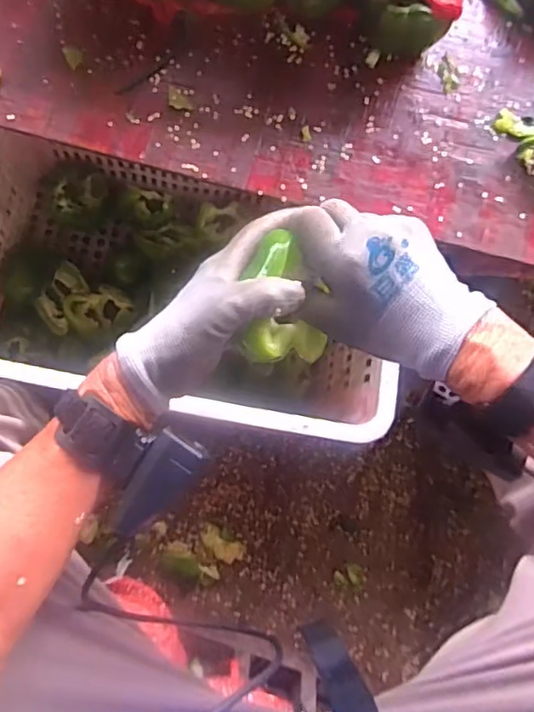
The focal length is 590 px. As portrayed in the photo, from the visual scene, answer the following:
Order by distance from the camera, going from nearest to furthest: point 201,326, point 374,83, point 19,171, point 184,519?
point 201,326 → point 374,83 → point 19,171 → point 184,519

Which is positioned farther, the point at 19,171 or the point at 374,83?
the point at 19,171

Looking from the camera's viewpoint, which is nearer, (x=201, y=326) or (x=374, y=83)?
(x=201, y=326)

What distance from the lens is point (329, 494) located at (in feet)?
2.987

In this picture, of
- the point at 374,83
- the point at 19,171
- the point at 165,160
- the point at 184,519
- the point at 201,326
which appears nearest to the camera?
the point at 201,326

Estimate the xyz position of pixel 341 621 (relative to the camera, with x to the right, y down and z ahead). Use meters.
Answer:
(0.095, 0.362, 0.896)

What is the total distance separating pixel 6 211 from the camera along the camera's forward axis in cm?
78.7

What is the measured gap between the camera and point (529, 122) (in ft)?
2.019

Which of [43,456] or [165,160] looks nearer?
[43,456]

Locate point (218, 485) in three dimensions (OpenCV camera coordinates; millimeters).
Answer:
(-76, 183, 884)

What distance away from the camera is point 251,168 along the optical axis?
0.562 meters

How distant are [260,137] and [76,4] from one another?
0.245 m

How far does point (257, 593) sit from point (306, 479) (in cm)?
17.2

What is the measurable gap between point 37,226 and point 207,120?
435 millimetres

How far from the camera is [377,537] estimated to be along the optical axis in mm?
918

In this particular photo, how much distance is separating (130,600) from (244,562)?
0.243 meters

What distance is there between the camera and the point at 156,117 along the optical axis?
553 mm

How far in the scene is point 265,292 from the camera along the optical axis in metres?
0.350

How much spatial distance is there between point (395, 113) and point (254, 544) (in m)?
0.608

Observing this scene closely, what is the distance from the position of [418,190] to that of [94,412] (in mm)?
397

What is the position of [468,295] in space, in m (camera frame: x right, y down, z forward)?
(0.124, -0.041, 0.393)

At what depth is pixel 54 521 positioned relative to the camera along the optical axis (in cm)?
35.0

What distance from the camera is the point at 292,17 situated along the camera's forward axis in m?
0.591
